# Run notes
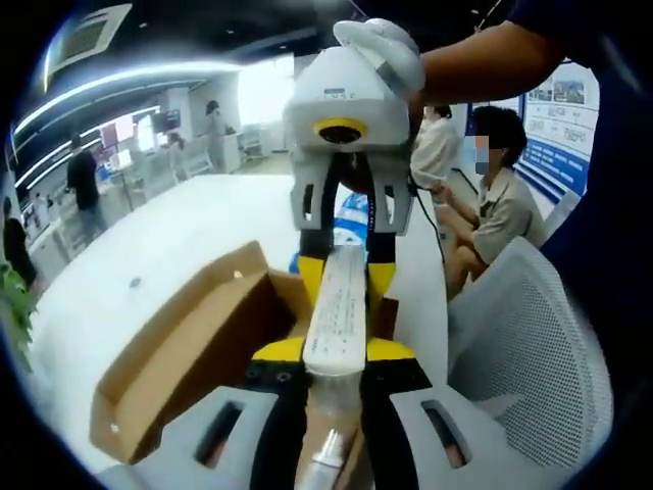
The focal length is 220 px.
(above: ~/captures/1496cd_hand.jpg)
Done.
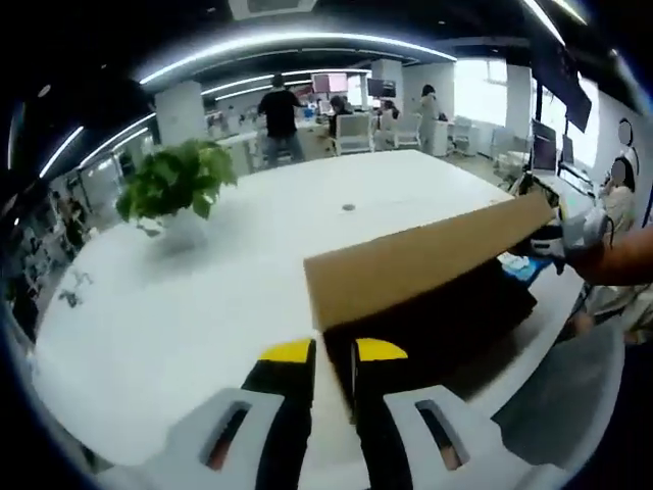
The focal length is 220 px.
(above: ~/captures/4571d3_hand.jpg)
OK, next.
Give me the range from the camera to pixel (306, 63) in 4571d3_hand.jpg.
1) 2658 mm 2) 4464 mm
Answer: 2) 4464 mm
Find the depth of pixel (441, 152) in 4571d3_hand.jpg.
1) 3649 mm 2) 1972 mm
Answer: 1) 3649 mm
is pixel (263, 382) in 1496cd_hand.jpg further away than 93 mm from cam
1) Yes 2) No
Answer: 2) No
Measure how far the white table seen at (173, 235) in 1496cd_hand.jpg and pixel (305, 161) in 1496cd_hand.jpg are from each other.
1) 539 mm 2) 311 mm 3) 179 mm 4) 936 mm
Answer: 1) 539 mm
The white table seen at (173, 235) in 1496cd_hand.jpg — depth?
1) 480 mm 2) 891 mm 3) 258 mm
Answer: 1) 480 mm
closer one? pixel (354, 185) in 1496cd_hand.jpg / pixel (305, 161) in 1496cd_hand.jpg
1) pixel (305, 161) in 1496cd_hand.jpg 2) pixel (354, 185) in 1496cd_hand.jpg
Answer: 1) pixel (305, 161) in 1496cd_hand.jpg
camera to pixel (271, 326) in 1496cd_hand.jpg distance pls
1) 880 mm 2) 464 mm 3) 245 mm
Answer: 3) 245 mm
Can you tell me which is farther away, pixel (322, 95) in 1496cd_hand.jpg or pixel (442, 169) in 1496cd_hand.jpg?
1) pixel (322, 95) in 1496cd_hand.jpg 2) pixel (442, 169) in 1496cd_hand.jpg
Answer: 2) pixel (442, 169) in 1496cd_hand.jpg
